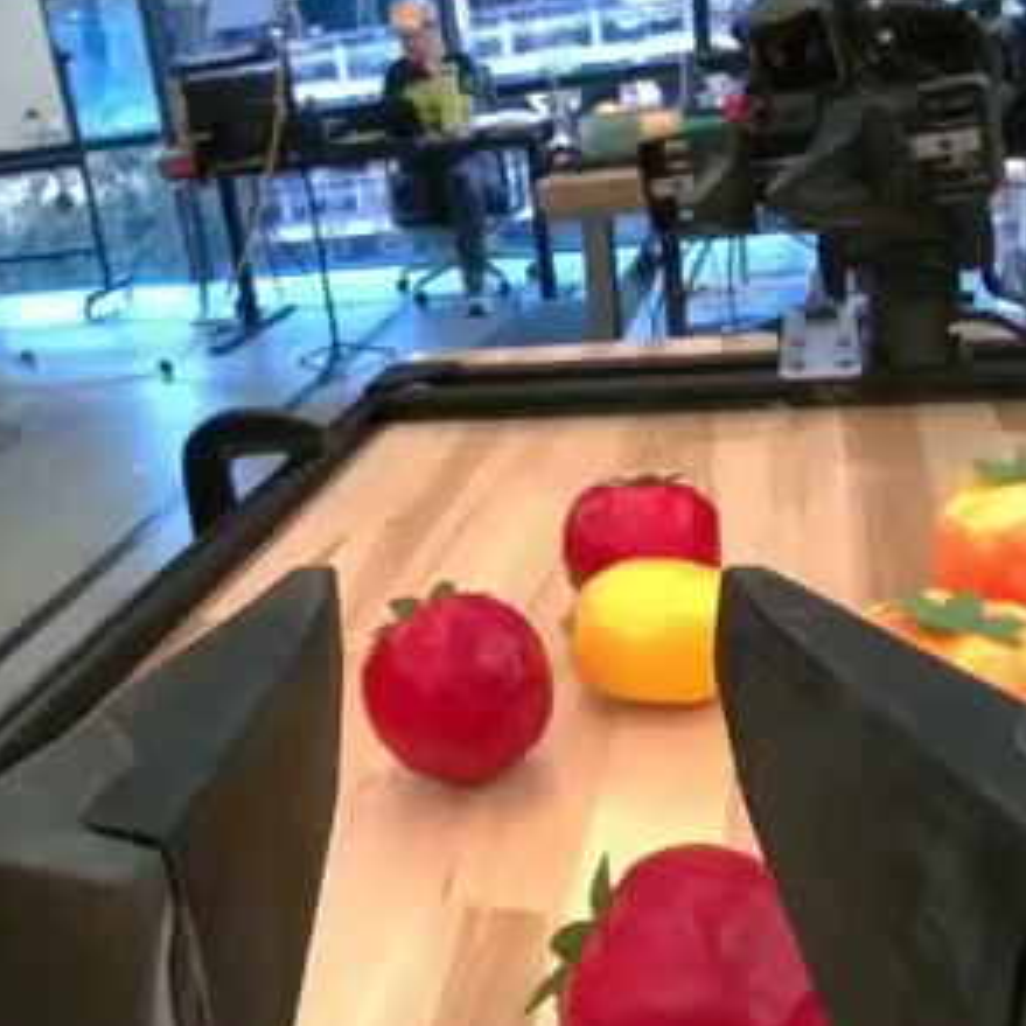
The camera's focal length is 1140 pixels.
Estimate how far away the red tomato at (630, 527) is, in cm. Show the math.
Real span: about 7.0 cm
Edges: (565, 538), (717, 514)
Span in pixels = sqrt((717 - 565)^2 + (538 - 514)^2) = 154 px
Distance from the camera = focal length * real span / span in pixels = 1140 * 7.0 / 154 = 51.8 cm
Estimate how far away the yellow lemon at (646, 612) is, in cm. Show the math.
Real span: about 5.3 cm
Edges: (646, 562), (646, 702)
Span in pixels = 702 - 562 = 140 px
Distance from the camera = focal length * real span / span in pixels = 1140 * 5.3 / 140 = 43.2 cm
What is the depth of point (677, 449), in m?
0.699
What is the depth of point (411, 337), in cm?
439.4
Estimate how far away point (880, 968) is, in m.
0.076
